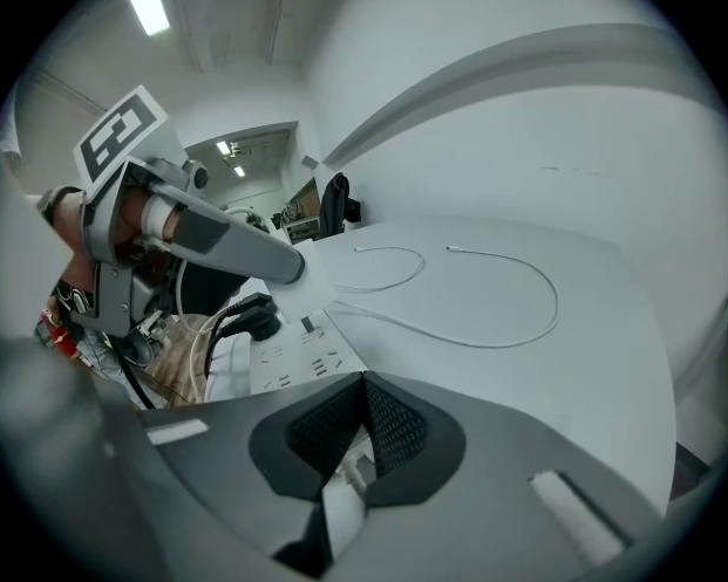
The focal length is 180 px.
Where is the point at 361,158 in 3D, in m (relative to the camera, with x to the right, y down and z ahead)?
(-0.028, -1.334, 1.530)

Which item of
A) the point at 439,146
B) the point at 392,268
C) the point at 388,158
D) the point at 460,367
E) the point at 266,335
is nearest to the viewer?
the point at 460,367

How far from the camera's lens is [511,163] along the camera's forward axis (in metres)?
0.54

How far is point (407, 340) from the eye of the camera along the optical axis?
0.600 ft

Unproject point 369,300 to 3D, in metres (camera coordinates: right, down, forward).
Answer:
(0.009, 0.014, 0.265)

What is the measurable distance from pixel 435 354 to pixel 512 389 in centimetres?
7.5

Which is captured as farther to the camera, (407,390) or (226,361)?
(226,361)

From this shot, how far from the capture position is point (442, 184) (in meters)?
0.91

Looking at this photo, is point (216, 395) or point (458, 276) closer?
point (216, 395)

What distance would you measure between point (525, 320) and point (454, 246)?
25.7 cm

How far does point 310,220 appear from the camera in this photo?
349.8cm

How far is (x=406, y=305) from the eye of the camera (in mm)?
239

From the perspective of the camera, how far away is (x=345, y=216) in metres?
1.79

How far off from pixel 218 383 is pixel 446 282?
1.128 feet

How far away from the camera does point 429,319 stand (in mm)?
204

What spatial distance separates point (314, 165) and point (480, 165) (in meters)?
2.42

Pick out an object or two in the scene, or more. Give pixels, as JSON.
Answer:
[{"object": "power strip", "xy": [300, 356]}]

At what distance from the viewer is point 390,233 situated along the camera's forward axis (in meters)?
0.63
